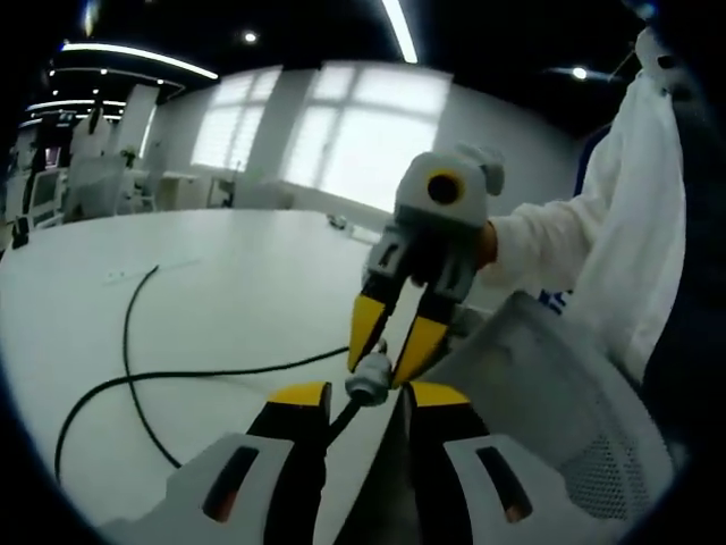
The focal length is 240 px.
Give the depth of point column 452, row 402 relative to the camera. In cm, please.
8.1
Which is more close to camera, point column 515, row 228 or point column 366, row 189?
point column 515, row 228
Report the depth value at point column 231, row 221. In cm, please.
99.9
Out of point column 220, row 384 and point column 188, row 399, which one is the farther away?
point column 220, row 384
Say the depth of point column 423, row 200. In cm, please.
17.4
